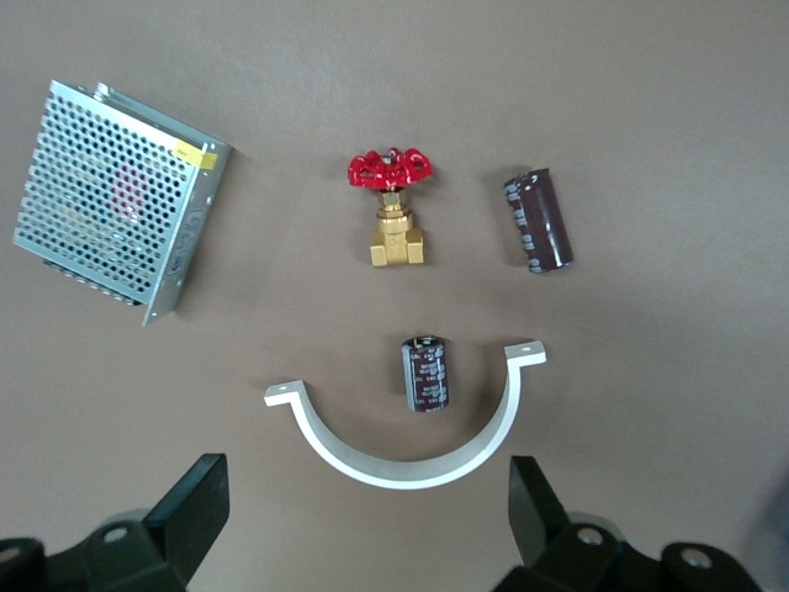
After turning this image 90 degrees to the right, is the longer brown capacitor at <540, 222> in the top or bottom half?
Bottom

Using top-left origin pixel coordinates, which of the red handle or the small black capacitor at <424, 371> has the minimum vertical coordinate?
The red handle

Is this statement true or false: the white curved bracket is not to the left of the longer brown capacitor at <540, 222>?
False

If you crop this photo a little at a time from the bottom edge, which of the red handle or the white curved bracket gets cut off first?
The white curved bracket

